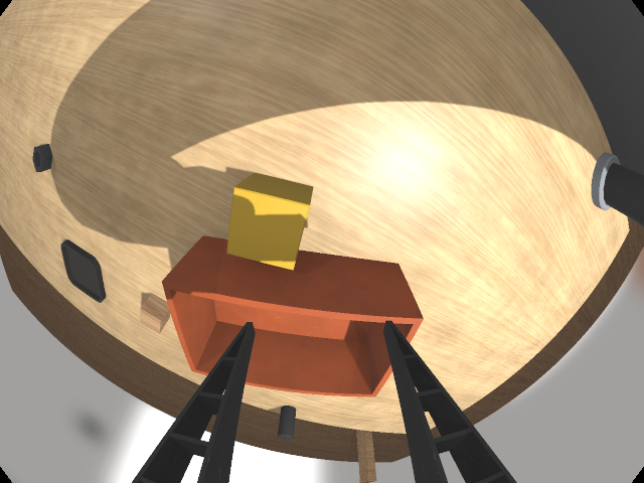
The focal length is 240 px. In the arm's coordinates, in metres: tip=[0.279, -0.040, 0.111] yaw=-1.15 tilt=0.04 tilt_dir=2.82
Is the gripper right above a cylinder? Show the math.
Cylinder: at (287, 423)
Going straight down, the gripper lands at: (321, 230)
Error right in the image ≈ -0.064 m
Error up in the image ≈ -0.373 m
Image right, in the arm's axes = (cos(yaw), sin(yaw)) = (cos(-1.15), sin(-1.15)) = (0.408, -0.913)
Image up, in the arm's axes = (-sin(yaw), cos(yaw)) = (0.913, 0.408)
Move = error right · image right + error up · image up = -0.064 · (0.408, -0.913) + (-0.373) · (0.913, 0.408) = (-0.367, -0.094) m
Goal = tip + move = (0.279, -0.040) + (-0.367, -0.094) = (-0.088, -0.134) m
Distance to move = √((-0.367)² + (-0.094)²) = 0.379 m
Lined up (within 0.02 m)? 0.379 ≥ 0.02, so no
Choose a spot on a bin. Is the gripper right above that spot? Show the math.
Bin: at (290, 336)
Going straight down, the gripper lands at: (321, 230)
Error right in the image ≈ -0.040 m
Error up in the image ≈ -0.144 m
Image right, in the arm's axes = (cos(yaw), sin(yaw)) = (cos(-1.15), sin(-1.15)) = (0.408, -0.913)
Image up, in the arm's axes = (-sin(yaw), cos(yaw)) = (0.913, 0.408)
Move = error right · image right + error up · image up = -0.040 · (0.408, -0.913) + (-0.144) · (0.913, 0.408) = (-0.148, -0.022) m
Goal = tip + move = (0.279, -0.040) + (-0.148, -0.022) = (0.131, -0.062) m
Distance to move = √((-0.148)² + (-0.022)²) = 0.150 m
Lined up (within 0.02 m)? 0.150 ≥ 0.02, so no
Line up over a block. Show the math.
Block: at (155, 313)
Going straight down, the gripper lands at: (321, 230)
Error right in the image ≈ -0.218 m
Error up in the image ≈ -0.105 m
Image right, in the arm's axes = (cos(yaw), sin(yaw)) = (cos(-1.15), sin(-1.15)) = (0.408, -0.913)
Image up, in the arm's axes = (-sin(yaw), cos(yaw)) = (0.913, 0.408)
Move = error right · image right + error up · image up = -0.218 · (0.408, -0.913) + (-0.105) · (0.913, 0.408) = (-0.185, 0.156) m
Goal = tip + move = (0.279, -0.040) + (-0.185, 0.156) = (0.094, 0.116) m
Distance to move = √((-0.185)² + 0.156²) = 0.242 m
Lined up before the move (within 0.02 m)? 0.242 ≥ 0.02, so no
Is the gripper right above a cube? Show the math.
Cube: at (268, 219)
Going straight down, the gripper lands at: (321, 230)
Error right in the image ≈ -0.038 m
Error up in the image ≈ 0.032 m
Image right, in the arm's axes = (cos(yaw), sin(yaw)) = (cos(-1.15), sin(-1.15)) = (0.408, -0.913)
Image up, in the arm's axes = (-sin(yaw), cos(yaw)) = (0.913, 0.408)
Move = error right · image right + error up · image up = -0.038 · (0.408, -0.913) + 0.032 · (0.913, 0.408) = (0.014, 0.048) m
Goal = tip + move = (0.279, -0.040) + (0.014, 0.048) = (0.293, 0.008) m
Distance to move = √(0.014² + 0.048²) = 0.050 m
Lined up (within 0.02 m)? 0.050 ≥ 0.02, so no
